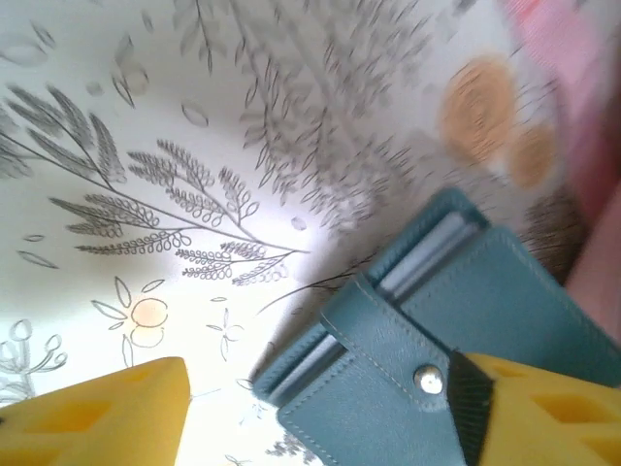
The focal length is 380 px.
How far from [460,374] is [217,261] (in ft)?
0.25

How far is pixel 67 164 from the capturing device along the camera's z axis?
9.5cm

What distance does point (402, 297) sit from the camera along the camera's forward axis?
4.99 inches

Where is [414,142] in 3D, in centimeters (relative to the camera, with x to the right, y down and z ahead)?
(3.7, -3.3, 13.8)

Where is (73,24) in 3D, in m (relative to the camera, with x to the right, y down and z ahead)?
(-0.056, -0.048, 0.087)

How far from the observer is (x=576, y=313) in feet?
0.40

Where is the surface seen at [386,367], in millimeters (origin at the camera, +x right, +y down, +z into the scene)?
(25, 46, 129)

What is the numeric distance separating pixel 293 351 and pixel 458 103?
110 millimetres

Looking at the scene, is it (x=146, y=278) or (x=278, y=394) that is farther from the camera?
(x=278, y=394)

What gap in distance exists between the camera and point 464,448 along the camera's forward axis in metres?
0.09

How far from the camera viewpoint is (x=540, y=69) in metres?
0.15

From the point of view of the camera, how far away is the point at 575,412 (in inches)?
2.78

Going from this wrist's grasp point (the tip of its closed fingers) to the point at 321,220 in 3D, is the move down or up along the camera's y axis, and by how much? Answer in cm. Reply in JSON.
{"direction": "up", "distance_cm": 3.9}

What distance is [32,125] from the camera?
0.294 ft

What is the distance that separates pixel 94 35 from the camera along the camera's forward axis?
0.09 metres

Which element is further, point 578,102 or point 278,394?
point 578,102

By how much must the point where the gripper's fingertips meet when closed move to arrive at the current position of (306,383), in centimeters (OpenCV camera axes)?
(-0.5, 2.0, 4.2)

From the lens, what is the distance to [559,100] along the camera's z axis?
16.3cm

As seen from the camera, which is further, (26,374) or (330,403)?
(330,403)

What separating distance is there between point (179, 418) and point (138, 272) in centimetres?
4.4

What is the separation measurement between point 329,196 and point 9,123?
8.9 centimetres

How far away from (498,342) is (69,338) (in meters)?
0.13

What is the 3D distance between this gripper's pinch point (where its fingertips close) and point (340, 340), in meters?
0.04

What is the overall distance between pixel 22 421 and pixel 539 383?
93mm

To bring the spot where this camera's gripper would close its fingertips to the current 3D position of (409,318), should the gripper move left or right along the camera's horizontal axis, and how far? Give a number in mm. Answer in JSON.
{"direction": "right", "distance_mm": 30}

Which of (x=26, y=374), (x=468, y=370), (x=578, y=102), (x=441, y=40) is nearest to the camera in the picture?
(x=468, y=370)

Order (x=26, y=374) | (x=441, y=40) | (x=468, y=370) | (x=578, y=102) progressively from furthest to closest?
(x=578, y=102)
(x=441, y=40)
(x=26, y=374)
(x=468, y=370)
